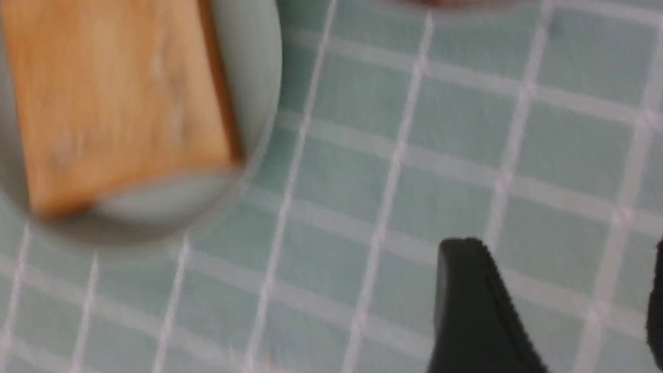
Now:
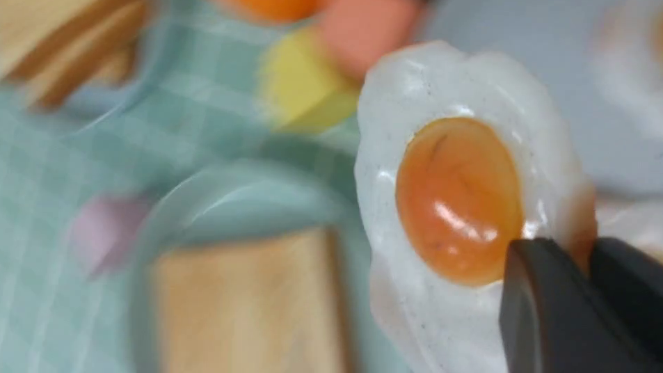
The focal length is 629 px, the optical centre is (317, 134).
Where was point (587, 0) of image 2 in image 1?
out of view
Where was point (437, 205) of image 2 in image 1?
out of view
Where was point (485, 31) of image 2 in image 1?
out of view
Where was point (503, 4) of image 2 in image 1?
out of view
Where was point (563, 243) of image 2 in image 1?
on the gripper
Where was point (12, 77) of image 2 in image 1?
out of view
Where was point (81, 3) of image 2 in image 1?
out of view
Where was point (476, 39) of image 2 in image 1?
out of view
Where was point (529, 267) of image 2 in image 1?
on the gripper
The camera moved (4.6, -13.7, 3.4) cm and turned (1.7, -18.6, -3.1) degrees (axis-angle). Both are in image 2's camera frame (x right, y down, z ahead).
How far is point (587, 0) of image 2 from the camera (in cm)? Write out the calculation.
Match in image 1: out of view, so can't triangulate
Depth by eye ≈ 23.4 cm
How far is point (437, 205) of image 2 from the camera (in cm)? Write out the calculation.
Match in image 1: out of view, so can't triangulate
Depth by eye ≈ 13.3 cm
